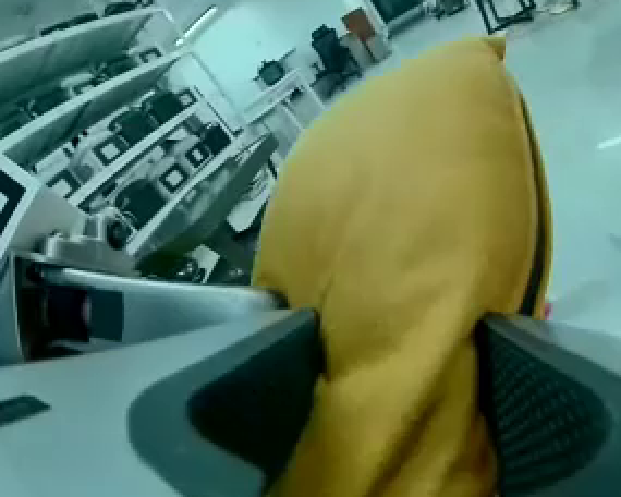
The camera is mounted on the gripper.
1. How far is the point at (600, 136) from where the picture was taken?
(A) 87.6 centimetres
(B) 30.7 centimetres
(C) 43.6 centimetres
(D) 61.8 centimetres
(A) 87.6 centimetres
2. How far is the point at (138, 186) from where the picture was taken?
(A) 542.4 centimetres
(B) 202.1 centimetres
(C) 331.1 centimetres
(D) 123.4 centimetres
(B) 202.1 centimetres
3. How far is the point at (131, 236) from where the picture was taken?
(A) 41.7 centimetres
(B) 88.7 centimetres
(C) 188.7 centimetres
(C) 188.7 centimetres
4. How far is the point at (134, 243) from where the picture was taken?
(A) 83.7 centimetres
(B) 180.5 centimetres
(B) 180.5 centimetres
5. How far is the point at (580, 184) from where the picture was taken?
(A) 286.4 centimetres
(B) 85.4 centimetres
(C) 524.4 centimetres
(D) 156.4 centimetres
(B) 85.4 centimetres
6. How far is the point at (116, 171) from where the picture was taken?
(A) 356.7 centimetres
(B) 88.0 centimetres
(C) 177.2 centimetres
(C) 177.2 centimetres
